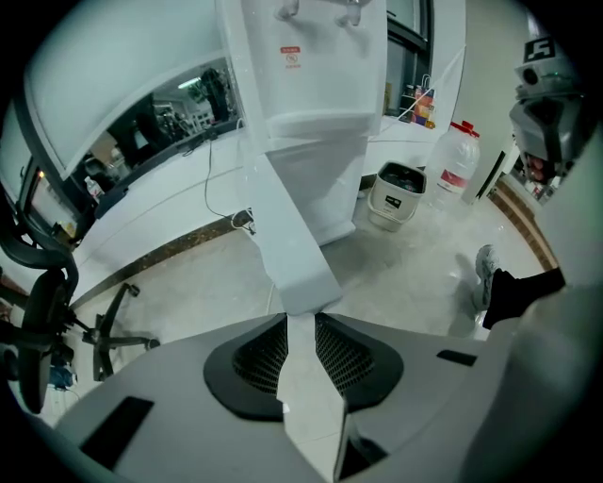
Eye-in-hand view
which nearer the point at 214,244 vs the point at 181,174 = point at 181,174
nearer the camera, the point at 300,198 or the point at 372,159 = point at 300,198
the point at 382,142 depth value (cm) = 59.7
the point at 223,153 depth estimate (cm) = 43.2
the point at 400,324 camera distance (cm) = 36.6
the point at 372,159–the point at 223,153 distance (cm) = 72.1
